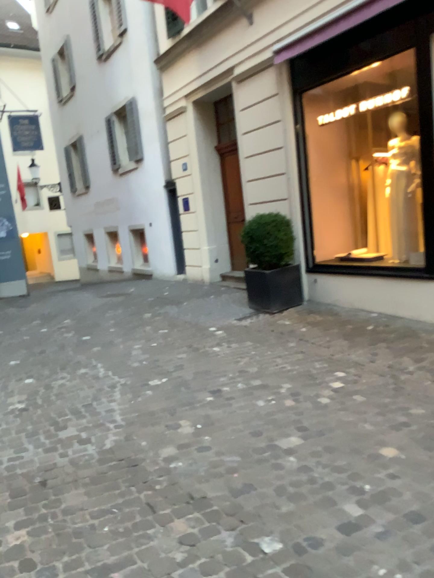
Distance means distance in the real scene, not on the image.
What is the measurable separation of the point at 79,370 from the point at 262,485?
8.57 feet

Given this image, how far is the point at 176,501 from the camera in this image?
243 cm

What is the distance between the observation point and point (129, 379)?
4309 mm

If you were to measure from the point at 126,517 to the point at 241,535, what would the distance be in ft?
1.89

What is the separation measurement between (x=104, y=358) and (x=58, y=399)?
1.13 m

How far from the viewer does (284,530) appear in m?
2.17

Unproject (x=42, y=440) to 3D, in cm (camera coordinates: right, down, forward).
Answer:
(-115, 105, 316)

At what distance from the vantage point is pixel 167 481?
2617 mm

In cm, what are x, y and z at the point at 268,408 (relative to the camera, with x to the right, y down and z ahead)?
(40, 94, 354)

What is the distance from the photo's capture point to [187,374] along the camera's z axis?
14.4 feet

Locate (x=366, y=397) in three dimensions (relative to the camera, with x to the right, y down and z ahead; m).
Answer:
(1.17, 0.89, 3.69)

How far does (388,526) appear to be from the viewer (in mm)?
2184

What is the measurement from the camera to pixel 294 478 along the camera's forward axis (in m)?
2.59

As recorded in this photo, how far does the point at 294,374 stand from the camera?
14.0 feet

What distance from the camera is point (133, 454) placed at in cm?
293

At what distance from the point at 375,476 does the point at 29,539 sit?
1.78 metres
